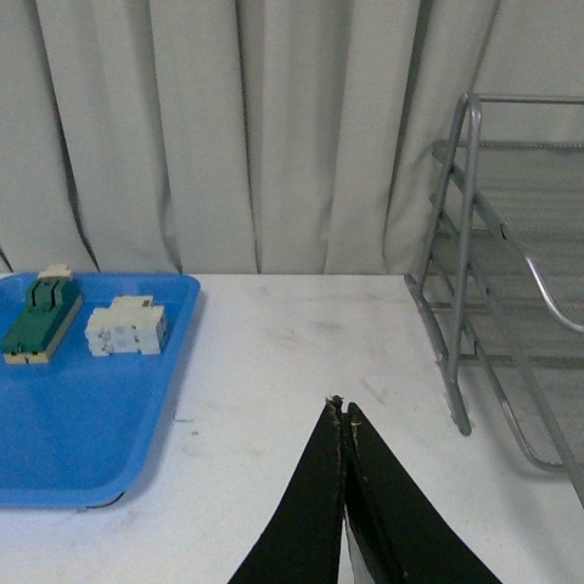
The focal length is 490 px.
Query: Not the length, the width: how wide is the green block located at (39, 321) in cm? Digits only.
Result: 5.5
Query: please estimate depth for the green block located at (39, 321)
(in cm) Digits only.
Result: 53.8
